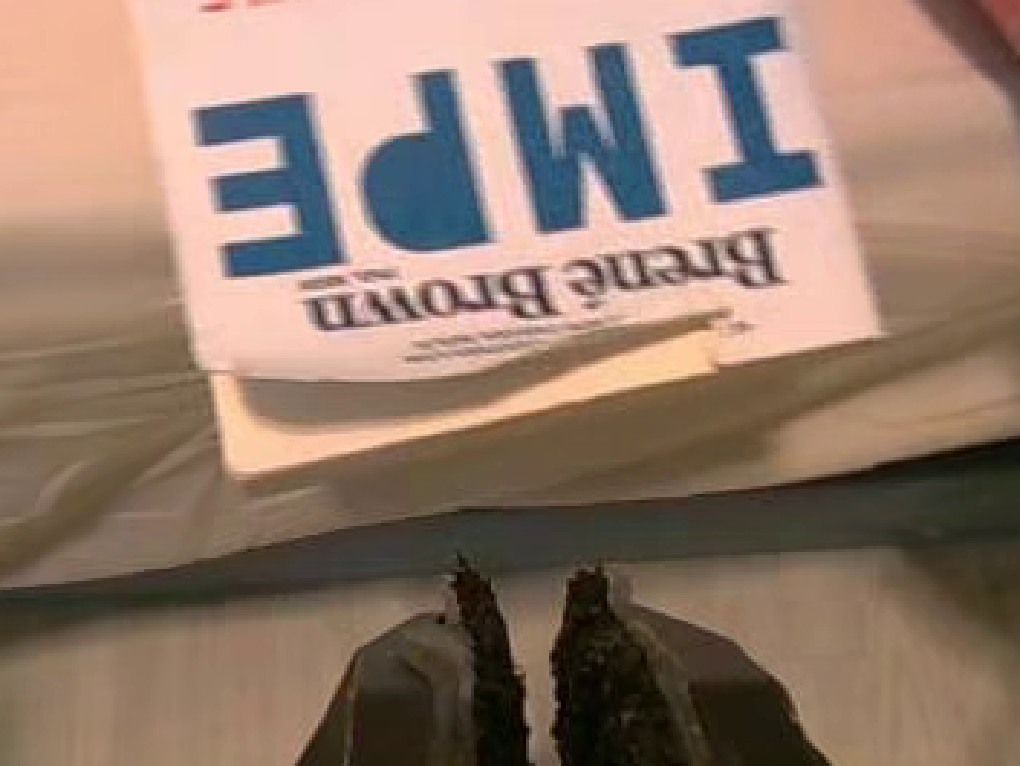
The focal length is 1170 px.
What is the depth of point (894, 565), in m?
0.686
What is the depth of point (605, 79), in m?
0.265
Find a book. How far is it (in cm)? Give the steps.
Location: (483, 105)
Edges: (152, 125), (814, 107)
Size in the image = √((814 - 152)² + (125 - 107)²) = 662 px
Physical size ≈ 15.2 cm
Depth = focal length × physical size / size in the image = 1170 × 15.2 / 662 = 26.9 cm
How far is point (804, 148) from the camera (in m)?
0.270
